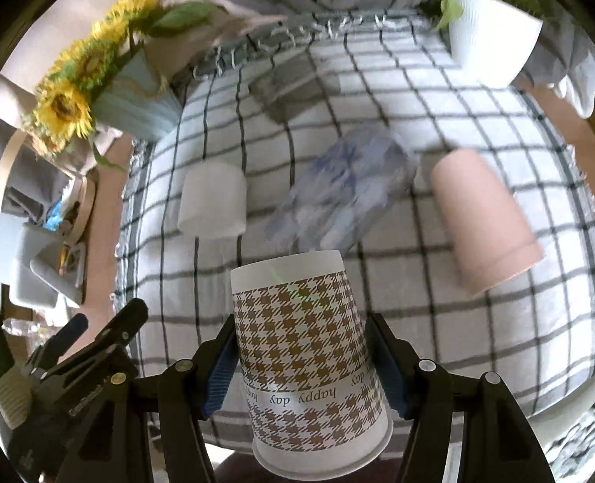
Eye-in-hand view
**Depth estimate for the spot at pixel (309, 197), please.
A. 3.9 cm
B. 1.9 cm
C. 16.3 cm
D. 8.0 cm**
C

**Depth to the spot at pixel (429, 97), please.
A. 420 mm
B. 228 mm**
B

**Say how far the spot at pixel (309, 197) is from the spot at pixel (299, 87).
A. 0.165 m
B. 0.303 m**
A

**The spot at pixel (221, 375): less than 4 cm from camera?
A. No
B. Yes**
A

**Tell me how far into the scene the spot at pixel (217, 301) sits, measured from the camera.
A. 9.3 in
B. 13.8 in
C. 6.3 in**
A

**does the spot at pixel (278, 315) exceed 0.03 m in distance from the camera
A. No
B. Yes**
B

